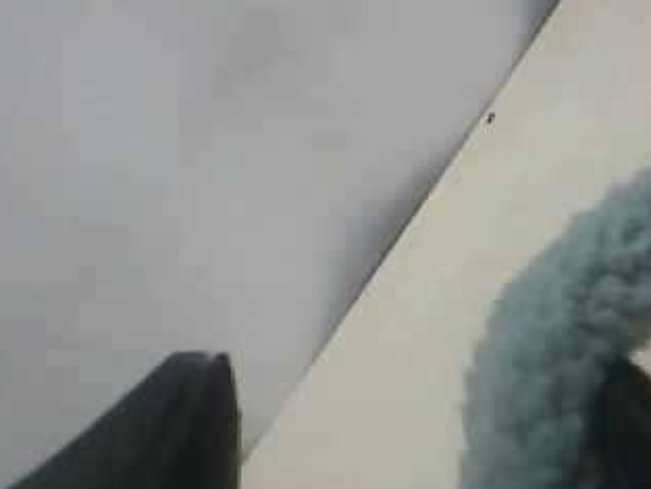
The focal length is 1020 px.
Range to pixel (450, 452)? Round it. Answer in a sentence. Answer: The scene depth at pixel (450, 452) is 15 in.
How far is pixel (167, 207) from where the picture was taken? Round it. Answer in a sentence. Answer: Relative to the camera, pixel (167, 207) sits at a depth of 16 in.
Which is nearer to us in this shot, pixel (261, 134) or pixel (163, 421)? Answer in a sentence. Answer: Of pixel (261, 134) and pixel (163, 421), the lower depth value goes to pixel (163, 421).
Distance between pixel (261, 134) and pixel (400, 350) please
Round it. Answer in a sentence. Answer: As the crow flies, pixel (261, 134) to pixel (400, 350) is 4 in.
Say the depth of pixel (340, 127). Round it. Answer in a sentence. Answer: Seen from the camera, pixel (340, 127) lies at a depth of 18 in.
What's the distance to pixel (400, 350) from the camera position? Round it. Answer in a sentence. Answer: Pixel (400, 350) has a depth from the camera of 17 in.
